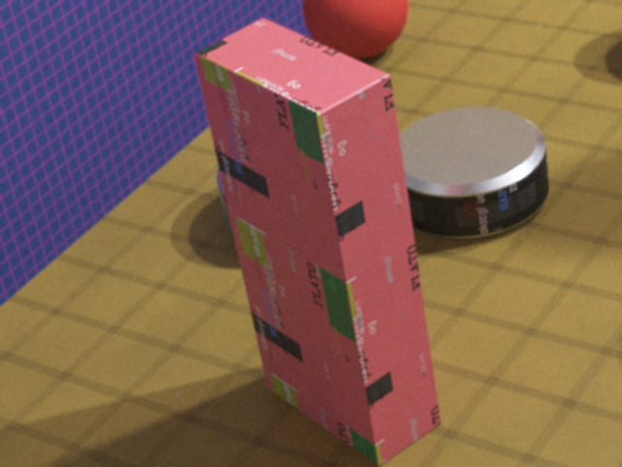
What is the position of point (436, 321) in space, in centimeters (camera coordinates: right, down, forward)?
(6.2, 4.3, 81.0)

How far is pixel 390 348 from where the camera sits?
706 millimetres

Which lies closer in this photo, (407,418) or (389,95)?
(389,95)

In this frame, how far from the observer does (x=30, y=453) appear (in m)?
0.78

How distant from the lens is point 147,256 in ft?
2.94

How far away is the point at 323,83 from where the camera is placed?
64.7cm

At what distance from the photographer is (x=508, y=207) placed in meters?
0.85

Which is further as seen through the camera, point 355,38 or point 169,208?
point 355,38

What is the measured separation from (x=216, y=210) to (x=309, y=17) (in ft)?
0.54

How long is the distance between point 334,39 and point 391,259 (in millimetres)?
354

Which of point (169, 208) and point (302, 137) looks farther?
point (169, 208)

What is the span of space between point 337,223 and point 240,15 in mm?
654

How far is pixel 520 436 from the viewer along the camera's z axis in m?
0.73

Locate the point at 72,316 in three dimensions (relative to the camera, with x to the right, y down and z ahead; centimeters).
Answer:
(-12.5, 4.4, 86.1)

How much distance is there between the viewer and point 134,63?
3.907 ft

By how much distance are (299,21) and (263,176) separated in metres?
0.69

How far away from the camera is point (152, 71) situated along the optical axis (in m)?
1.21
